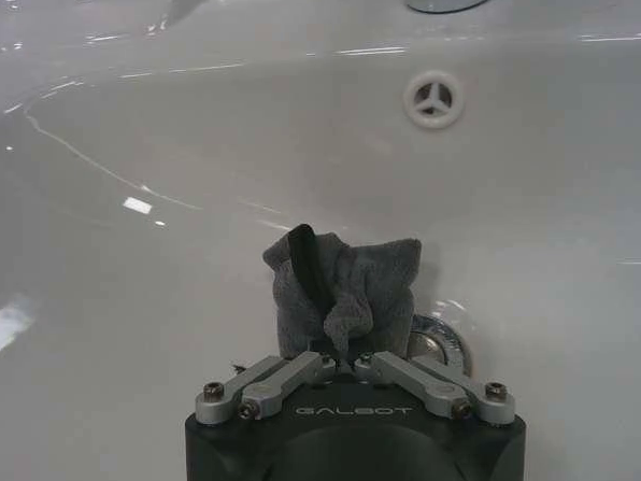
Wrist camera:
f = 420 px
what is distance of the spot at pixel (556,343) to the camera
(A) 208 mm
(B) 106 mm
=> A
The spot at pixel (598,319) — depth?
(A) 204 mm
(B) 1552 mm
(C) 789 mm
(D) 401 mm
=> A
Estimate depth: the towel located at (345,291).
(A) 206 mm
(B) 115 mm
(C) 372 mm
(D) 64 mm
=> A
